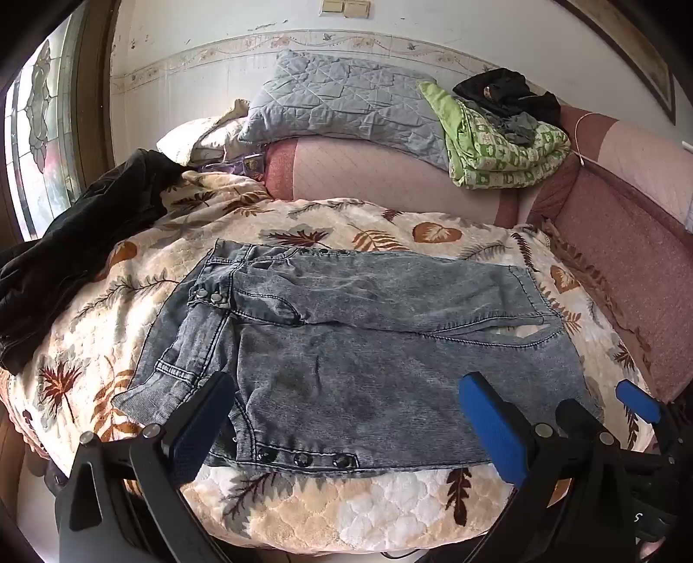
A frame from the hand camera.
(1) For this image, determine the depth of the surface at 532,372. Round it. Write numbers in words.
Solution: twenty-nine centimetres
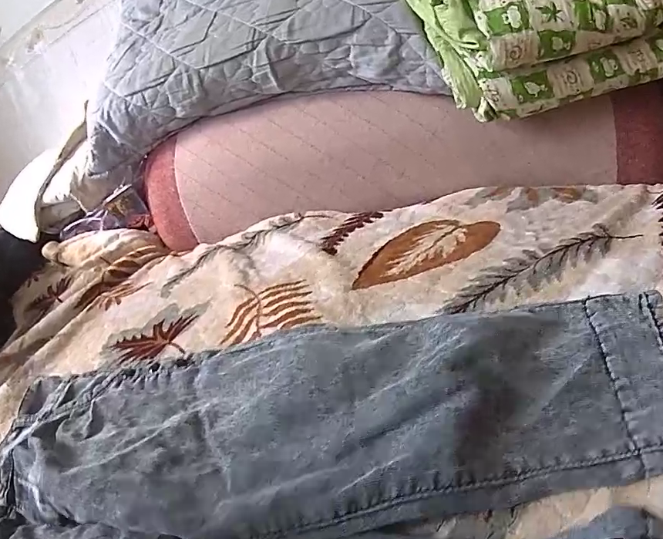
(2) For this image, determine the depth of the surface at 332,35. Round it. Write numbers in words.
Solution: fifty-six centimetres
